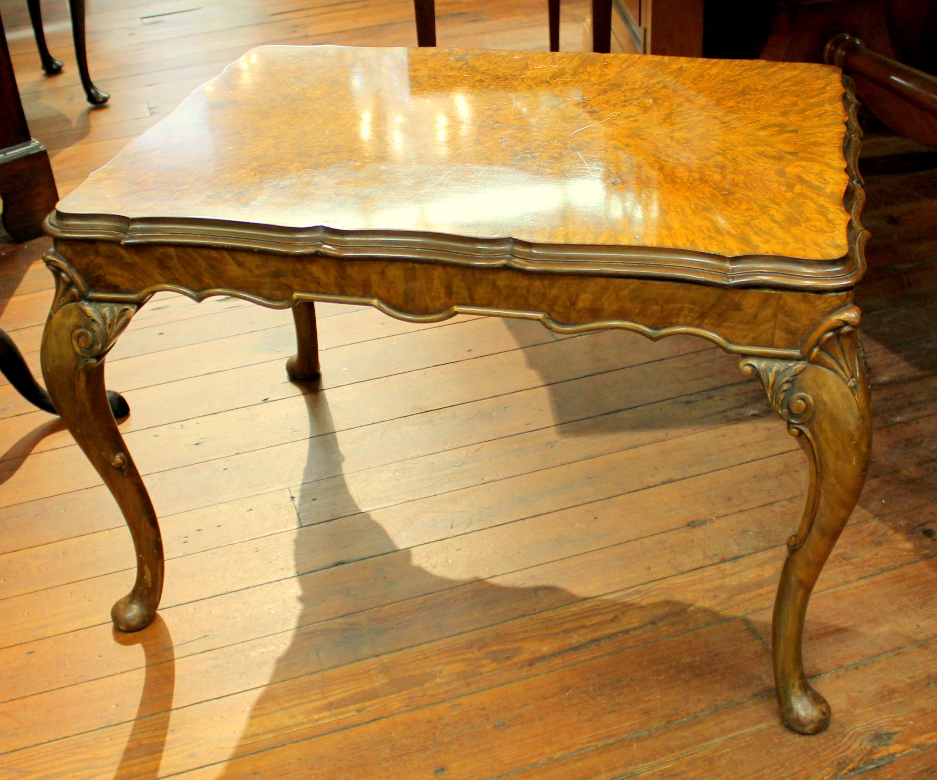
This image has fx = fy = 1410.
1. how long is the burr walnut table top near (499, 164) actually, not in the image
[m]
0.71
